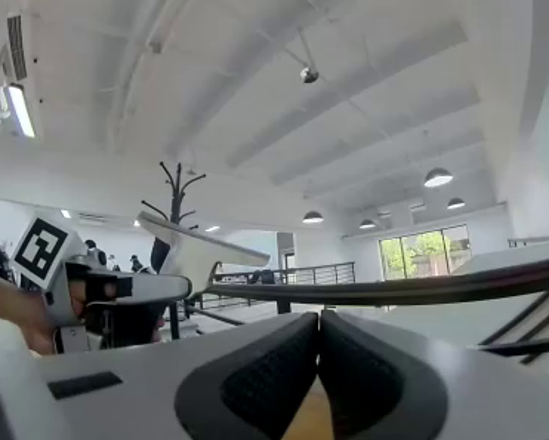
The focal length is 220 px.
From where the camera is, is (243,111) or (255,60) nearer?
(255,60)

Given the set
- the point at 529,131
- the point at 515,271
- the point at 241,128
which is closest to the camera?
the point at 515,271

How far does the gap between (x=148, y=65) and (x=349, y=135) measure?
3.548 metres

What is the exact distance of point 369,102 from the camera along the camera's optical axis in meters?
3.213

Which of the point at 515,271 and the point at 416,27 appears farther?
the point at 416,27

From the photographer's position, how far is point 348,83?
9.499ft

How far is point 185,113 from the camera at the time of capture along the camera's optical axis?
358.4 centimetres

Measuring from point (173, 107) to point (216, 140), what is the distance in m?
1.173

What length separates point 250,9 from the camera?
1874 mm

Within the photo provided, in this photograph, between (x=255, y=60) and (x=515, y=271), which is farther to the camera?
(x=255, y=60)

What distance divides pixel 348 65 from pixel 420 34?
1.061 m

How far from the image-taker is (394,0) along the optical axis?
60.10 inches

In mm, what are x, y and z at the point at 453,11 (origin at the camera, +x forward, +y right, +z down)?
(1405, 1900, -2425)

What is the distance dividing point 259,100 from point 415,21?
8.183 ft

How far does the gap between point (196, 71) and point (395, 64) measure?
2.777 m

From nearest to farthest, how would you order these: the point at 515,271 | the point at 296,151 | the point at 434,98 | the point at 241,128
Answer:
1. the point at 515,271
2. the point at 434,98
3. the point at 241,128
4. the point at 296,151

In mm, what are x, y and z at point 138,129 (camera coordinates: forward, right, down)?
(3788, -2542, -1572)

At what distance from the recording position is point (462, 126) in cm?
322.6

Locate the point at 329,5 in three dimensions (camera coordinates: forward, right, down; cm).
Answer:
(169.0, 43.9, -220.6)

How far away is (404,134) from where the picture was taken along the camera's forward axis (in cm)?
362.8

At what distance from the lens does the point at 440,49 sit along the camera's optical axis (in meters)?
1.915

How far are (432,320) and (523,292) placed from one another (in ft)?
5.787

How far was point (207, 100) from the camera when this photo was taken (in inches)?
130.68
